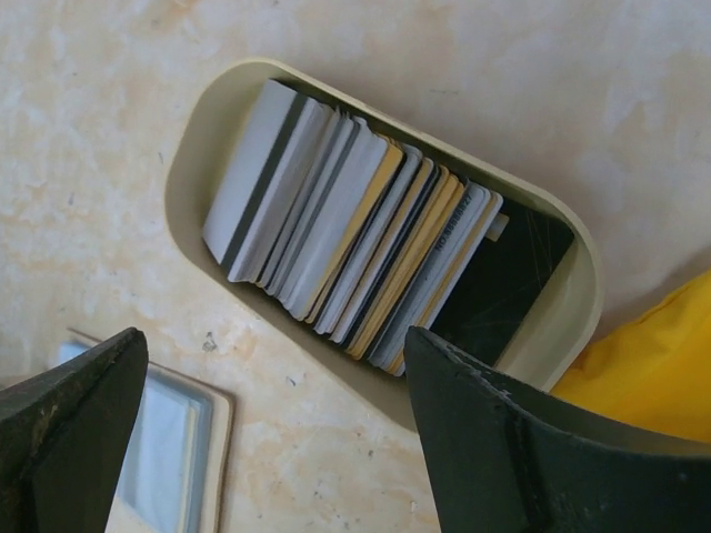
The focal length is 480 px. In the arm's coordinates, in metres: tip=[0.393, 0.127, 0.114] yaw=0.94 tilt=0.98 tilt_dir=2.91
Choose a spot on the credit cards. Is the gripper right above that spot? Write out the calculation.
Credit cards: pixel (373, 255)
Spot straight below the gripper: (351, 318)
Offset right in the image ≈ 0.011 m
Offset up in the image ≈ 0.026 m
Image right, in the arm's axes = (cos(yaw), sin(yaw)) = (cos(0.94), sin(0.94)) = (0.590, 0.808)
Image up, in the arm's axes = (-sin(yaw), cos(yaw)) = (-0.808, 0.590)
Move = offset right · image right + offset up · image up = 0.011 · (0.590, 0.808) + 0.026 · (-0.808, 0.590) = (-0.015, 0.024) m
New position = tip + move = (0.393, 0.127) + (-0.015, 0.024) = (0.378, 0.151) m
Distance to move = √((-0.015)² + 0.024²) = 0.028 m
Lined up (within 0.02 m)? 0.028 ≥ 0.02, so no
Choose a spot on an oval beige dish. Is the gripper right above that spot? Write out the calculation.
Oval beige dish: pixel (194, 166)
Spot straight below the gripper: (351, 318)
Offset right in the image ≈ -0.082 m
Offset up in the image ≈ 0.072 m
Image right, in the arm's axes = (cos(yaw), sin(yaw)) = (cos(0.94), sin(0.94)) = (0.590, 0.808)
Image up, in the arm's axes = (-sin(yaw), cos(yaw)) = (-0.808, 0.590)
Move = offset right · image right + offset up · image up = -0.082 · (0.590, 0.808) + 0.072 · (-0.808, 0.590) = (-0.107, -0.024) m
New position = tip + move = (0.393, 0.127) + (-0.107, -0.024) = (0.286, 0.103) m
Distance to move = √((-0.107)² + (-0.024)²) = 0.110 m
Lined up (within 0.02 m)? 0.110 ≥ 0.02, so no
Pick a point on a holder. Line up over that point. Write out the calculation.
Holder: pixel (173, 444)
Spot straight below the gripper: (351, 318)
Offset right in the image ≈ -0.123 m
Offset up in the image ≈ -0.085 m
Image right, in the arm's axes = (cos(yaw), sin(yaw)) = (cos(0.94), sin(0.94)) = (0.590, 0.808)
Image up, in the arm's axes = (-sin(yaw), cos(yaw)) = (-0.808, 0.590)
Move = offset right · image right + offset up · image up = -0.123 · (0.590, 0.808) + (-0.085) · (-0.808, 0.590) = (-0.004, -0.150) m
New position = tip + move = (0.393, 0.127) + (-0.004, -0.150) = (0.389, -0.023) m
Distance to move = √((-0.004)² + (-0.150)²) = 0.150 m
Lined up to begin with (within 0.02 m)? 0.150 ≥ 0.02, so no
